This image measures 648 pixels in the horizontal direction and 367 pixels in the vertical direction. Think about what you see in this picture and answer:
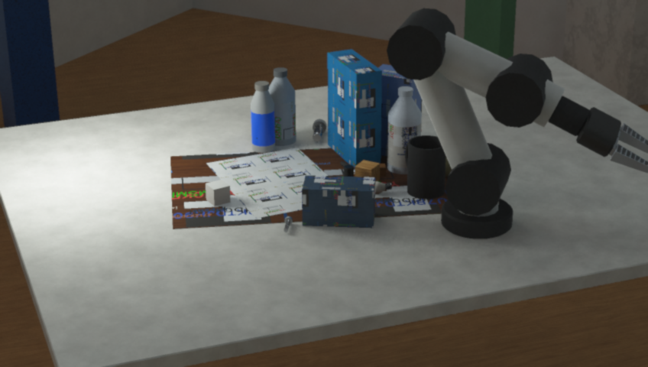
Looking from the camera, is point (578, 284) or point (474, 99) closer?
point (578, 284)

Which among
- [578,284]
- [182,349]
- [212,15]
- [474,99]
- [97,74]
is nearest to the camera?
[182,349]

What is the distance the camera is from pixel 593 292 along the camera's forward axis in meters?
3.782

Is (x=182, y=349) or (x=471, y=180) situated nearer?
(x=182, y=349)

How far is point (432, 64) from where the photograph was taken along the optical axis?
90.87 inches

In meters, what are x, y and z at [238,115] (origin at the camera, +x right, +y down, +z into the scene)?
(-0.201, -0.160, 3.008)

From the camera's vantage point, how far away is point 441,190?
2.581 meters

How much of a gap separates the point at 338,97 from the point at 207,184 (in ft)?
1.199

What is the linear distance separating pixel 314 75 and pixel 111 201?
304.0 centimetres

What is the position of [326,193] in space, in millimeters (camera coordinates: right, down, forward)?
(5, 18, 2433)

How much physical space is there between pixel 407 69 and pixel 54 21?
3.560m

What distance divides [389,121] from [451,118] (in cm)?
32.3

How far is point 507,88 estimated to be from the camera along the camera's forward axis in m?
2.279

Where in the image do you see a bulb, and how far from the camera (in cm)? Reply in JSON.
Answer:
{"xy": [382, 187], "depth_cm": 258.6}

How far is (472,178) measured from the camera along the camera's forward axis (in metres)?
2.372

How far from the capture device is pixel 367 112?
2664mm

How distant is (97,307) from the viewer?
218.3 cm

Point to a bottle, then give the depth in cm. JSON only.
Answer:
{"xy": [402, 129], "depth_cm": 264.7}

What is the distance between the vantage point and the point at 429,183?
8.398 feet
